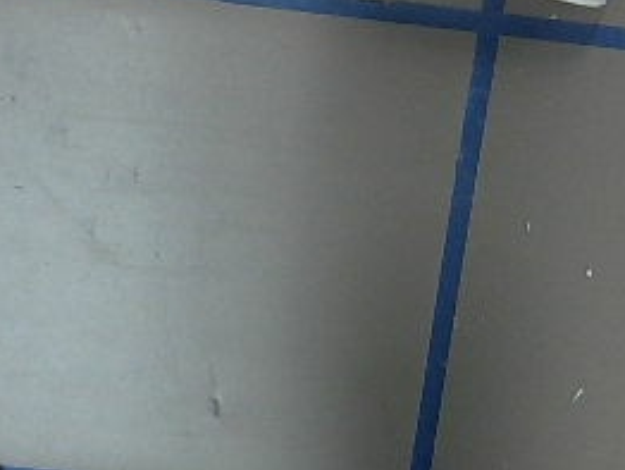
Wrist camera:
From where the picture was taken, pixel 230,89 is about 0.494 meters away.
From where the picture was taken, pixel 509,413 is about 0.541 meters away.
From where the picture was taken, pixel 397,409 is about 0.535 meters away.
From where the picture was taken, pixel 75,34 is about 0.483 meters away.
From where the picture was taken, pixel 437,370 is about 0.533 meters away.
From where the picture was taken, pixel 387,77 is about 0.499 meters away.
